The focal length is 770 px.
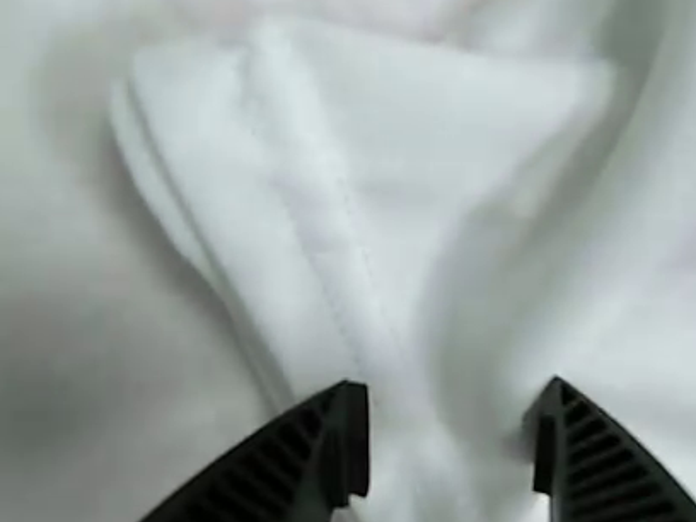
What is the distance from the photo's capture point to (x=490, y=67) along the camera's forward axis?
116 mm

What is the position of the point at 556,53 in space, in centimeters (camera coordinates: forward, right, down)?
(11.9, 3.2, -3.2)

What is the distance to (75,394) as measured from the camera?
0.439 feet

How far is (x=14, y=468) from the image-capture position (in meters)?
0.137

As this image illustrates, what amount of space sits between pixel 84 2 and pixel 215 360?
62 millimetres

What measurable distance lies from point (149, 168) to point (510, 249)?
0.061 metres

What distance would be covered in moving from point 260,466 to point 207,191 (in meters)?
0.044

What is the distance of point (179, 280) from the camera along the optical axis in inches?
5.39

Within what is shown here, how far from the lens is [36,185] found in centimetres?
12.3

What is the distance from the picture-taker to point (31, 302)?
128 millimetres

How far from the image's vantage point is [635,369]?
139 mm

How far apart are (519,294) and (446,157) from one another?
2.7 centimetres

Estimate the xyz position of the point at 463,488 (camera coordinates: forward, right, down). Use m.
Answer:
(0.148, 0.022, 0.044)

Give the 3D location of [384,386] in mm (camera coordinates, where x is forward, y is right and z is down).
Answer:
(139, 7, 23)

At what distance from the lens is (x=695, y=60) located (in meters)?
0.116

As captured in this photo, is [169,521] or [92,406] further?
[92,406]

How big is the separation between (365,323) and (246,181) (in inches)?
1.25

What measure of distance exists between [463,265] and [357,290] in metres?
0.019

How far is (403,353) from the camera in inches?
5.43

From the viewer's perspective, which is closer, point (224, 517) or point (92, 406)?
point (224, 517)

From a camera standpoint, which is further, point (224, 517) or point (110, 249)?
point (110, 249)
